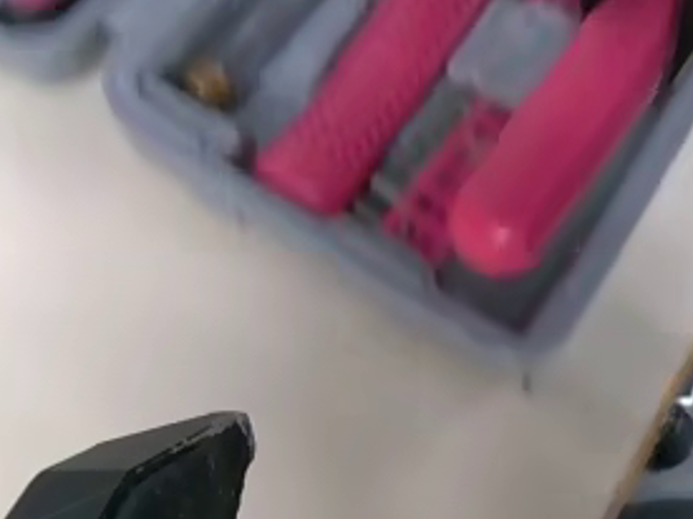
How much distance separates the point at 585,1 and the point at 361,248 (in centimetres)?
7.6

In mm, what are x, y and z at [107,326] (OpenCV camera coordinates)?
(-51, 15, 227)

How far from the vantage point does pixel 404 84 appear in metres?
0.246

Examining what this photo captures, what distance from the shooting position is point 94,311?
0.748 feet

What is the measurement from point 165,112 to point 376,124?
4.8 centimetres

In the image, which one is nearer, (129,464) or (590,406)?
(129,464)

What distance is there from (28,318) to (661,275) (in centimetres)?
14.8

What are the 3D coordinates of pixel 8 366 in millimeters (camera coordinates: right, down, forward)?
(-70, 23, 222)

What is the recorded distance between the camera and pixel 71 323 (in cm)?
22.6

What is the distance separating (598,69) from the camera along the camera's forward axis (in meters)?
0.216

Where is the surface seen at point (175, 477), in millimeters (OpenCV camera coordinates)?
(-14, 18, 83)

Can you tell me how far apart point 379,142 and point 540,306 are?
0.177ft

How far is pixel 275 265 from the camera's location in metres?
0.236

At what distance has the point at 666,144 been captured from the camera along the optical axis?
24.3 cm

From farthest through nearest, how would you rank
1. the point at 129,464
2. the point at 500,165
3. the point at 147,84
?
the point at 147,84, the point at 500,165, the point at 129,464

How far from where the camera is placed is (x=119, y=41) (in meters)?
0.242

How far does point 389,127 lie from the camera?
9.54 inches

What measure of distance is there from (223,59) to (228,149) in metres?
0.028

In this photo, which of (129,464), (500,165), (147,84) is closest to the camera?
(129,464)

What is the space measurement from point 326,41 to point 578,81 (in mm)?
70

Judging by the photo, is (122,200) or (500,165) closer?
(500,165)

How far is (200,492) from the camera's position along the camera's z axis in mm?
88
